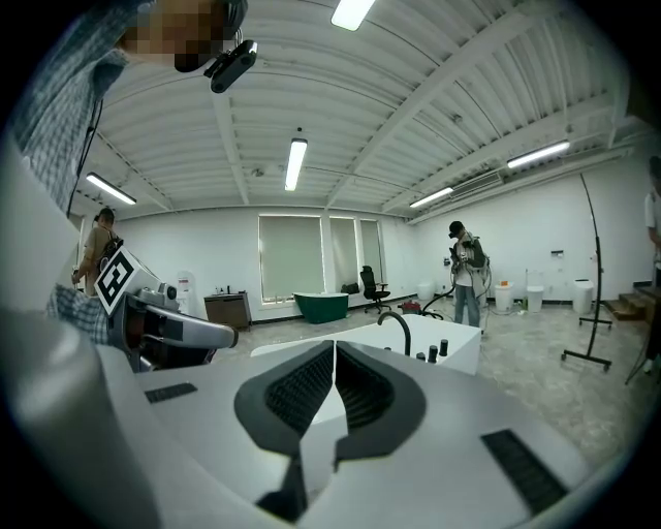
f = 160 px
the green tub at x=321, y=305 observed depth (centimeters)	319
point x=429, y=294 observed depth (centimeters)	420
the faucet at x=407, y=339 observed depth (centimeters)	60
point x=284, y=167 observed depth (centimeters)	212
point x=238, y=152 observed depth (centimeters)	180
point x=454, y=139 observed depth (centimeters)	169
